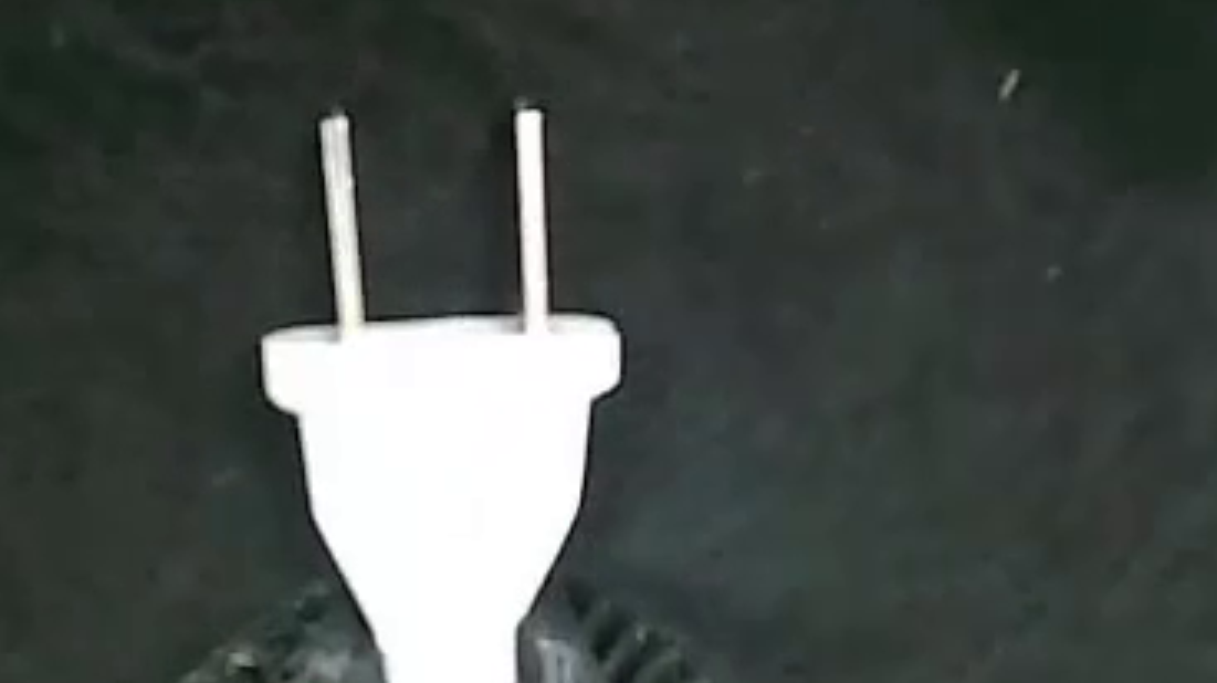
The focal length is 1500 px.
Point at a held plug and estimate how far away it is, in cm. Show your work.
Pixel: (446, 445)
Opposite edges: (312, 507), (588, 413)
Span in pixels = sqrt((588 - 312)^2 + (507 - 413)^2) = 292 px
Actual span: about 2.1 cm
Distance from the camera = focal length * actual span / span in pixels = 1500 * 2.1 / 292 = 10.8 cm
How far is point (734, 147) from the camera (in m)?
0.106
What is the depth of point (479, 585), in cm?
11.0
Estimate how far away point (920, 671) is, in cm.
12.5
